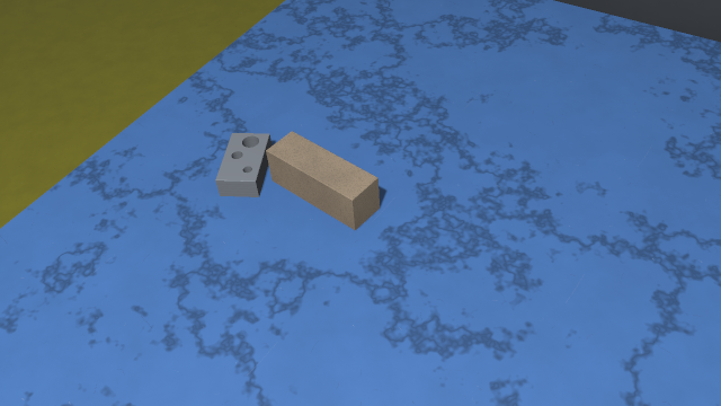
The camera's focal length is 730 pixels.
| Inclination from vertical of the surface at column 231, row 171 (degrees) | 90 |
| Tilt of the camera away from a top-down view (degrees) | 44 |
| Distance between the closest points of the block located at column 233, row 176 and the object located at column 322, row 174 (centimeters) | 1.0 |
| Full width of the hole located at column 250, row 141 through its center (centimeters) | 2.0 |
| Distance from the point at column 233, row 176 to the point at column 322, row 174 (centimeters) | 10.7 |
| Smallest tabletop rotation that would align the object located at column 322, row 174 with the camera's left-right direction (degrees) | 40 |
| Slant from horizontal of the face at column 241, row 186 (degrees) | 88 |
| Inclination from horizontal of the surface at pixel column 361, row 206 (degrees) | 90 |
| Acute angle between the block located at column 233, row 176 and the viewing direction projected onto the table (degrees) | 10 |
